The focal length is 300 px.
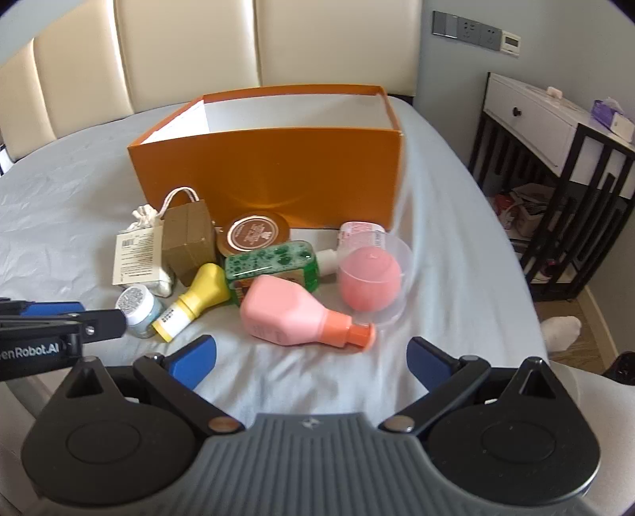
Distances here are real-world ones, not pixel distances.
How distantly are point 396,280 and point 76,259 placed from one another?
1.311 ft

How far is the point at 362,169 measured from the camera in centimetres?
26.2

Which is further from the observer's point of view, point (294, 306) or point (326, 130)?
point (326, 130)

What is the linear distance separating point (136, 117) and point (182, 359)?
1.00 meters

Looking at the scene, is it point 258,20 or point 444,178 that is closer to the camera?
point 444,178

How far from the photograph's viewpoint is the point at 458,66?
27.93 inches

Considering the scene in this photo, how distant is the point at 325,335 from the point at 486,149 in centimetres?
104.8

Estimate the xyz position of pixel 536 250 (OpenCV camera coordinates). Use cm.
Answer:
(58.9, -4.6, 62.3)

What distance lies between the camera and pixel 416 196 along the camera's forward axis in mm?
360

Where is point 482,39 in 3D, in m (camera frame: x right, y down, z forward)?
(0.539, -0.731, 0.622)

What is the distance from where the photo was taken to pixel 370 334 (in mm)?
208

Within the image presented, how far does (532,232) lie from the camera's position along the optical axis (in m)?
0.82

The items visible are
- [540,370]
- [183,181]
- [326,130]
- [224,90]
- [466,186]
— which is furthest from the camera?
[224,90]

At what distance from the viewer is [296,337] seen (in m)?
0.21

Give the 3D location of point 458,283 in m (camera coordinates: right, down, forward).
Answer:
(0.139, 0.016, 0.263)

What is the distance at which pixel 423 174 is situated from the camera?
15.88 inches

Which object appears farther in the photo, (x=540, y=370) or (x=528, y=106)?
(x=528, y=106)

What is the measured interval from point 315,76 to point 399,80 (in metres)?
0.24

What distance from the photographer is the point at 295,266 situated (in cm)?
23.8

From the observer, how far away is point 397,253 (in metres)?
0.23

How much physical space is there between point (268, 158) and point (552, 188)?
1158mm

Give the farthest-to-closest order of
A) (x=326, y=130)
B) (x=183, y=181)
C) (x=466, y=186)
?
(x=466, y=186) → (x=183, y=181) → (x=326, y=130)

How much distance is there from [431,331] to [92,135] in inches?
43.39
